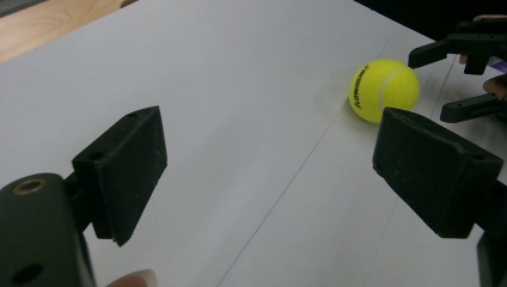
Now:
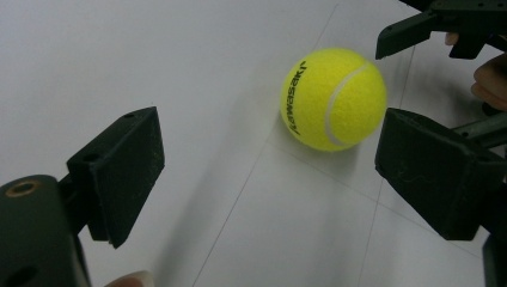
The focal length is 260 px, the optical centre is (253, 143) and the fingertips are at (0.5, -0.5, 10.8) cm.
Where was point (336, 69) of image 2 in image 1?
[387, 67]
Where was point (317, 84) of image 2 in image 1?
[375, 74]
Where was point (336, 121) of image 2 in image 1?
[386, 96]
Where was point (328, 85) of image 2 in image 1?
[381, 75]
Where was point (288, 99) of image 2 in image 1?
[356, 85]
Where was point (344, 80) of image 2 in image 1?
[392, 73]
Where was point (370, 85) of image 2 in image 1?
[408, 77]
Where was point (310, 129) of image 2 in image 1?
[368, 103]
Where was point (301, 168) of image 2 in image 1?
[359, 134]
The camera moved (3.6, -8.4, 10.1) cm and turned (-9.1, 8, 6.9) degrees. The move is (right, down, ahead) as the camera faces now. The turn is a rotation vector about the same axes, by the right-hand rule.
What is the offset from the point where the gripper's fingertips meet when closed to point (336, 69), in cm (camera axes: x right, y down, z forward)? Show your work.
Same point in image 1: (387, 67)
Lens distortion: small
Corrected for the turn = (387, 67) rotated by (9.1, -8, -6.9) degrees = (338, 12)
Parallax in y = 12 - 69 = -57 px
Pixels from centre = 12 - 143 = -131 px
Depth = (focal length * move down - pixels from centre * move ahead) / parallax = (260 * (-8.4) - (-131) * 10.1) / (-57) = (-2184 - (-1323.1)) / (-57) = -860.9 / (-57) = 15.1 cm
Right of the camera = (x - centre x) * depth / focal length = (336 - 253) * 15.1 / 260 = 4.8 cm
Down from the camera = (y - centre y) * depth / focal length = (69 - 143) * 15.1 / 260 = -4.3 cm
Offset = (right, down, depth) - fingertips = (4.8, -4.3, 15.1) - (0.5, -0.5, 10.8) = (4.3, -3.8, 4.3) cm
Between the fingers? no
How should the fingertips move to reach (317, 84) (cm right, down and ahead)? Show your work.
Same point in image 1: (375, 74)
Lens distortion: small
Corrected for the turn = (375, 74) rotated by (9.1, -8, -6.9) degrees = (327, 20)
Parallax in y = 20 - 84 = -64 px
Pixels from centre = 20 - 143 = -123 px
Depth = (focal length * move down - pixels from centre * move ahead) / parallax = (260 * (-8.4) - (-123) * 10.1) / (-64) = (-2184 - (-1242.3)) / (-64) = -941.7 / (-64) = 14.7 cm
Right of the camera = (x - centre x) * depth / focal length = (317 - 253) * 14.7 / 260 = 3.6 cm
Down from the camera = (y - centre y) * depth / focal length = (84 - 143) * 14.7 / 260 = -3.3 cm
Offset = (right, down, depth) - fingertips = (3.6, -3.3, 14.7) - (0.5, -0.5, 10.8) = (3.1, -2.8, 3.9) cm
Between the fingers? no
